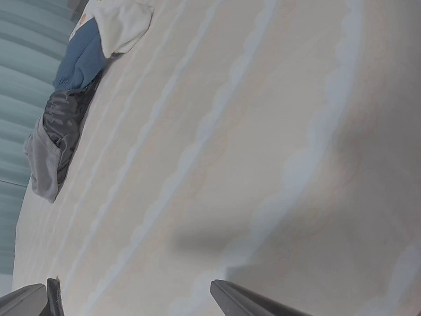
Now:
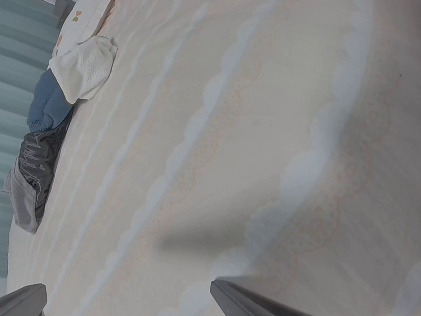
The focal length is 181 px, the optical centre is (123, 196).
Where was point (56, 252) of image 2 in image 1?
[88, 200]
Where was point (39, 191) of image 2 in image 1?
[65, 148]
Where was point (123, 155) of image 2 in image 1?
[188, 63]
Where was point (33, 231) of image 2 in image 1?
[52, 199]
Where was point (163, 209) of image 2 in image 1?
[253, 77]
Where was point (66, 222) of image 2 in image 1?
[105, 161]
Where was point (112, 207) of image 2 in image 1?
[181, 107]
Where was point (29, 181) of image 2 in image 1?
[53, 139]
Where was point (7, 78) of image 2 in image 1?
[21, 67]
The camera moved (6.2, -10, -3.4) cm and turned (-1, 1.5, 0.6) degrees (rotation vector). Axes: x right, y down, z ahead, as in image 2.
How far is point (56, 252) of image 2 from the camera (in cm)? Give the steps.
Match in image 1: (88, 200)
Lens distortion: too large to triangulate
Depth by eye ≈ 31.5 cm
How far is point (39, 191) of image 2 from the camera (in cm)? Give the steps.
Match in image 1: (65, 148)
Lens distortion: too large to triangulate
Depth by eye ≈ 41.8 cm
